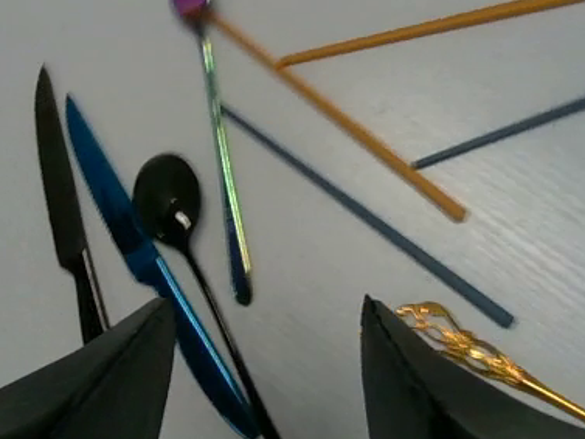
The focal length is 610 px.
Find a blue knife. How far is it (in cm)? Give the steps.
Position in the image: (148, 267)
Edges: (67, 124), (247, 438)
Size in pixels = sqrt((247 - 67)^2 + (438 - 124)^2) = 362 px
Actual size: about 20.2 cm
Depth = focal length * actual size / size in pixels = 610 * 20.2 / 362 = 34.0 cm
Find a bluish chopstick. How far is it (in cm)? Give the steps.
Position in the image: (342, 197)
Edges: (223, 112), (511, 324)
Size in pixels = sqrt((511 - 223)^2 + (324 - 112)^2) = 358 px
Actual size: about 18.3 cm
Depth = focal length * actual size / size in pixels = 610 * 18.3 / 358 = 31.2 cm
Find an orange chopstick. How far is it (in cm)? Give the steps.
Position in the image: (252, 48)
Edges: (211, 13), (464, 218)
Size in pixels = sqrt((464 - 211)^2 + (218 - 13)^2) = 326 px
Actual size: about 17.7 cm
Depth = focal length * actual size / size in pixels = 610 * 17.7 / 326 = 33.1 cm
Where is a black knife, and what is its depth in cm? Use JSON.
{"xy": [55, 166], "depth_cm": 34.7}
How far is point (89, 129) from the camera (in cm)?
34.5
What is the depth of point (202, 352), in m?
0.319
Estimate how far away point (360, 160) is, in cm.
31.2
